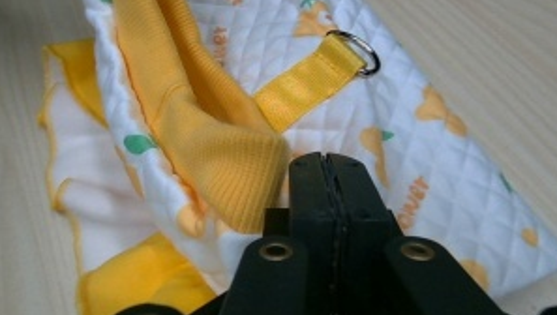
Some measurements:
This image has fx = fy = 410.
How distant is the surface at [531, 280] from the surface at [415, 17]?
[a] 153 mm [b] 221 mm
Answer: a
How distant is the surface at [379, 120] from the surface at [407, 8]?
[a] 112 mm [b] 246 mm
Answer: a
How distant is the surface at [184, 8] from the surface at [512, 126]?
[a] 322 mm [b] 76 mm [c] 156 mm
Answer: c
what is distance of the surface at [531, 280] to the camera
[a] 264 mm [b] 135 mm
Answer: b
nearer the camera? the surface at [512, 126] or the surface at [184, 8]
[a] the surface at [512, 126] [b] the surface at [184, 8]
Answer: b
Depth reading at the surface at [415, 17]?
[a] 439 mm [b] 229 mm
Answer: b
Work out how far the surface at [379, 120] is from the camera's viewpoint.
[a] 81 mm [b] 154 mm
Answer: b
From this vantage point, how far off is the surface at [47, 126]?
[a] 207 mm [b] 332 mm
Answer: a
